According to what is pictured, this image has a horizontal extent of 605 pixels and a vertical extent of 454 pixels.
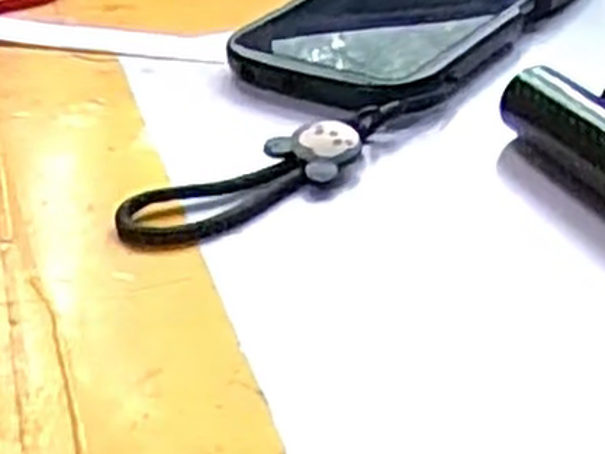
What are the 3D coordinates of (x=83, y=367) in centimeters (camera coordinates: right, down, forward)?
(-4.9, 3.2, 22.7)

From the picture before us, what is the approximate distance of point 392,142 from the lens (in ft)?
1.04

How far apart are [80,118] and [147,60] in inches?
1.80

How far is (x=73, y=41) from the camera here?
15.62 inches

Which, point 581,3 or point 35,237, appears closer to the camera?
point 35,237

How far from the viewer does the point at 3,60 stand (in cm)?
38.4

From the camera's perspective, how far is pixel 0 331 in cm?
23.8

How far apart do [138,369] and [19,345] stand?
0.103ft

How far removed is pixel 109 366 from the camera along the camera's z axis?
227mm

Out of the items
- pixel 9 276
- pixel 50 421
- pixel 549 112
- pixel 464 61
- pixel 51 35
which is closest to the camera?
pixel 50 421

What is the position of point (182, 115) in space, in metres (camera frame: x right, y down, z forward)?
(-0.042, -0.039, 0.351)

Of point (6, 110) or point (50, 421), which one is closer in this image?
point (50, 421)

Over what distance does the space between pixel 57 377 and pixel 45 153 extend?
0.376ft

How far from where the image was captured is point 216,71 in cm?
36.9

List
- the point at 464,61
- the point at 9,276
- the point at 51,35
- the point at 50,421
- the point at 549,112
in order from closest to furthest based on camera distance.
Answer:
the point at 50,421 → the point at 9,276 → the point at 549,112 → the point at 464,61 → the point at 51,35

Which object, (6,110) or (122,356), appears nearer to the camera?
(122,356)

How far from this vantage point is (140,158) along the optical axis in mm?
308

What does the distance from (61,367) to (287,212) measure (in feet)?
0.28

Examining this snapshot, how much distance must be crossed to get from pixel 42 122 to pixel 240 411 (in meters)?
0.17

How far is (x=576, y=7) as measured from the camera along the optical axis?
1.342 ft

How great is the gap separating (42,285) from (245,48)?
134 mm

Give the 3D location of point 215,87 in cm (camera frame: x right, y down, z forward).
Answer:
(-3.1, -5.0, 35.7)

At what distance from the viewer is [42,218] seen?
28.3cm
